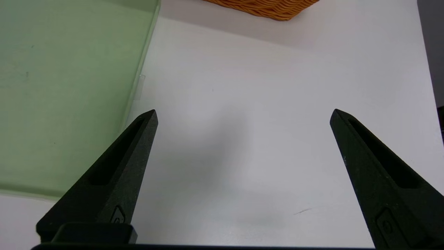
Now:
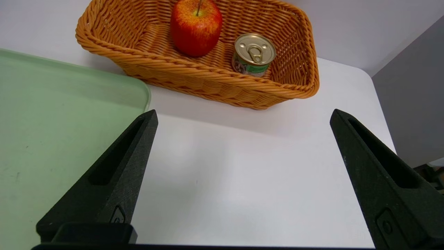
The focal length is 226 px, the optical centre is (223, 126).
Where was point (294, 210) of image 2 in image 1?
[314, 124]
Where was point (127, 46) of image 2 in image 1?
out of view
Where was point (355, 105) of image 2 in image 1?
[392, 21]
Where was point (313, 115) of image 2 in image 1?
[343, 30]
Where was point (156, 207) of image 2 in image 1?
[172, 113]
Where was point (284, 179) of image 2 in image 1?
[306, 93]
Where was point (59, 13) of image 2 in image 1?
out of view
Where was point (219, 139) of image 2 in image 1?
[237, 49]
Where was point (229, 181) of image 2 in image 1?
[247, 92]
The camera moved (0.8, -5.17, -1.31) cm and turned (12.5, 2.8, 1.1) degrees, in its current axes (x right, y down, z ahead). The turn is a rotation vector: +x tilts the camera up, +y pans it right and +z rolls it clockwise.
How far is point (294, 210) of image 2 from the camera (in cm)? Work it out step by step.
Same point in image 1: (314, 124)
Lens distortion: small
Corrected for the turn = (314, 124) rotated by (-12.5, -2.8, -1.1) degrees = (304, 172)
Parallax in y = 172 - 210 = -38 px
Pixels from centre = 172 - 126 = 46 px
Depth = (focal length * move down - pixels from centre * move ahead) / parallax = (226 * (-5.17) - 46 * (-1.31)) / (-38) = (-1168.42 - (-60.26)) / (-38) = -1108.16 / (-38) = 29.2 cm
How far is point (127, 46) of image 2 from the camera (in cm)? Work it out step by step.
Same point in image 1: out of view, so can't triangulate
Depth ~ 33.6 cm
